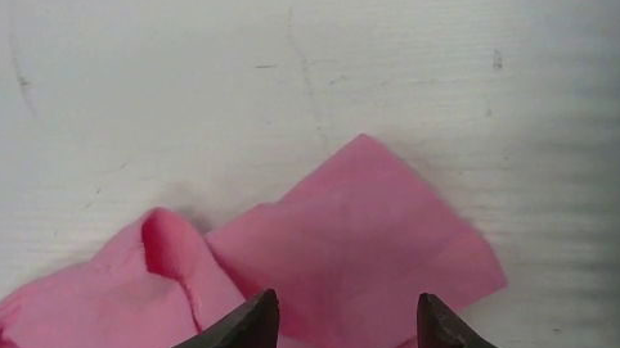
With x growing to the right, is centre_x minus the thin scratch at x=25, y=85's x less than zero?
no
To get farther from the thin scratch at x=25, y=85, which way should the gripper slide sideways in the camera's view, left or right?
right
